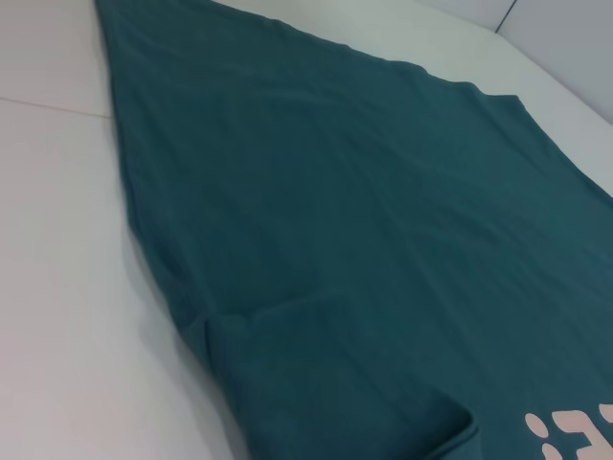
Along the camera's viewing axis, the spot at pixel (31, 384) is 19.8 centimetres out.
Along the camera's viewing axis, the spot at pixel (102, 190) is 29.1 centimetres out.
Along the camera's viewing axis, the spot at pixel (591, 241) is 51.2 centimetres out.
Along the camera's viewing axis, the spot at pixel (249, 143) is 38.7 centimetres out.
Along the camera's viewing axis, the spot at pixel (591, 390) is 33.3 centimetres out.
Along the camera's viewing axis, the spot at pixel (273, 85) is 47.7 centimetres out.
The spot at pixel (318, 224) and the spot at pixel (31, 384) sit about 18.8 centimetres from each other.
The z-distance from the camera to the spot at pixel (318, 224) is 34.6 centimetres.
